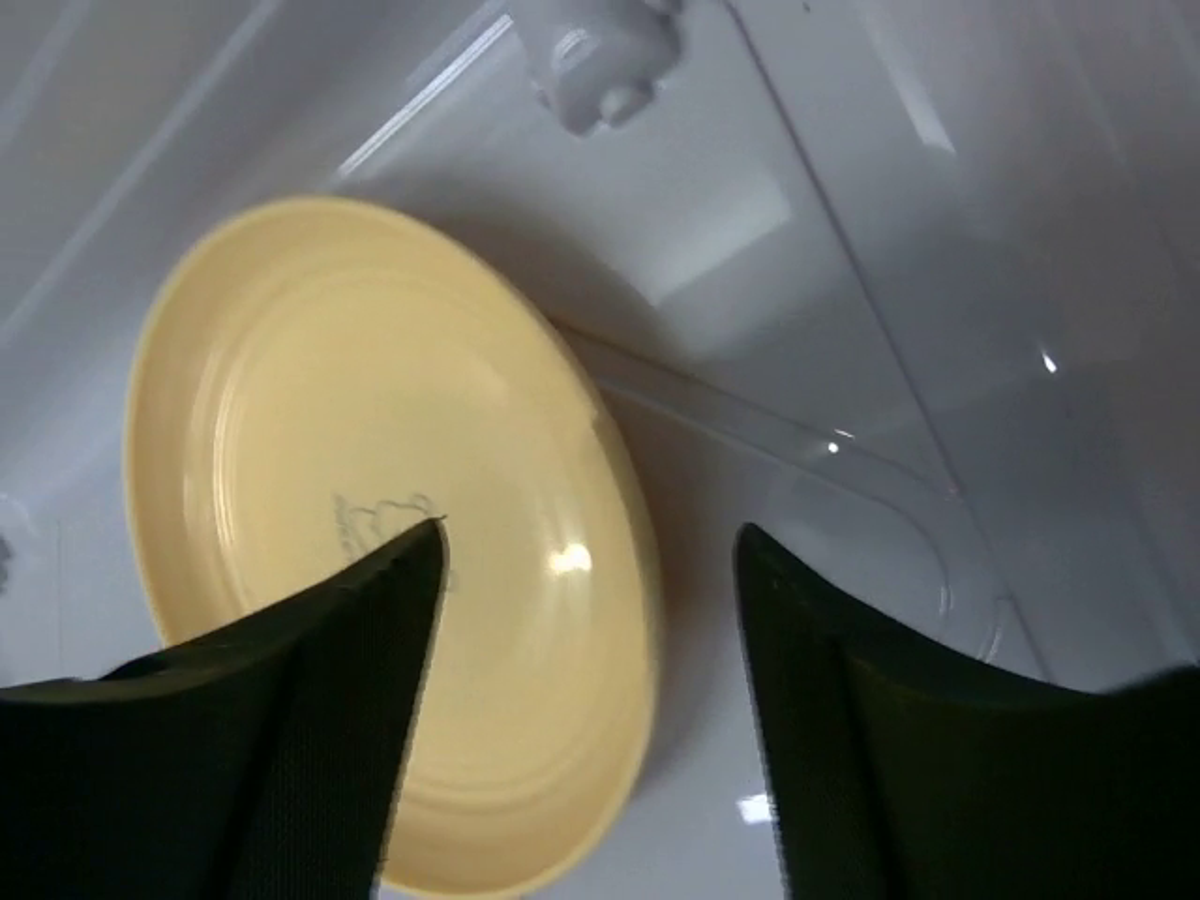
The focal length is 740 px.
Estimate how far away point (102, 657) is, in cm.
33.5
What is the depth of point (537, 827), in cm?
19.9
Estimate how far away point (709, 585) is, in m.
0.179
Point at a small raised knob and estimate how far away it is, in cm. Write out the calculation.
Pixel: (604, 64)
Edge pixels: (527, 68), (674, 68)
Size in pixels = 674 - 527 = 147 px
True size ≈ 3.5 cm
Distance from the camera = focal length · true size / size in pixels = 740 · 3.5 / 147 = 17.6 cm
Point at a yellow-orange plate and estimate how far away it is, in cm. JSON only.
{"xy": [377, 509], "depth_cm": 21.7}
